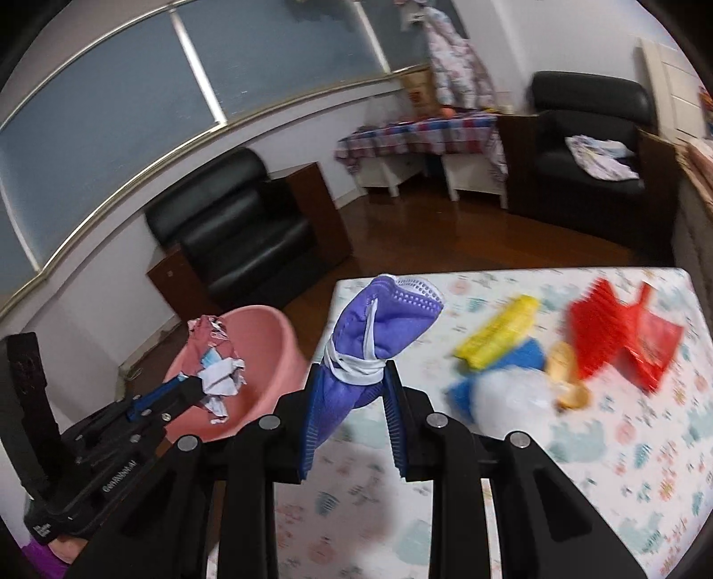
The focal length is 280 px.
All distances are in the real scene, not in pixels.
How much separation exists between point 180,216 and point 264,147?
758 millimetres

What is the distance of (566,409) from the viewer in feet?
0.56

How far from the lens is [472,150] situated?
1206 mm

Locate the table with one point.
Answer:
[579,468]

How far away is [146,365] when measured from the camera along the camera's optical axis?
1.43 metres

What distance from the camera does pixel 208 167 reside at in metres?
1.36

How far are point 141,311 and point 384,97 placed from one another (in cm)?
265.2

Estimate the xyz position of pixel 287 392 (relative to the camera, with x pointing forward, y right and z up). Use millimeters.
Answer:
(272, -70, -95)

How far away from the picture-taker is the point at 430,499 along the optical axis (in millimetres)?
166

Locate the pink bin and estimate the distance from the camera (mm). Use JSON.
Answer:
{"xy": [268, 356], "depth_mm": 421}

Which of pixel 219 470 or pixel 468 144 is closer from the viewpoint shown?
pixel 219 470

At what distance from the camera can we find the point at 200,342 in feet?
0.60

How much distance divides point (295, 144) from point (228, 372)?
6.537 feet

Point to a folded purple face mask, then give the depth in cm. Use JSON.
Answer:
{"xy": [379, 321], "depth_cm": 11.1}

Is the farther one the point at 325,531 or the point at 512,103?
the point at 512,103

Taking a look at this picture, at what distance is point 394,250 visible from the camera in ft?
4.61

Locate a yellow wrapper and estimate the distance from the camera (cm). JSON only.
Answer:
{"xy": [499, 334], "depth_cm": 22.6}

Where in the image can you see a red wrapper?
[620, 339]

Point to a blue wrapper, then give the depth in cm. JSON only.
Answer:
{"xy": [526, 356], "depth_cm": 20.0}

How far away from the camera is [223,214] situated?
1.38 m

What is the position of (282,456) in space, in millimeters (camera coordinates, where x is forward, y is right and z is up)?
(67, -20, -43)

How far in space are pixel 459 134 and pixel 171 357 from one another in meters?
2.09
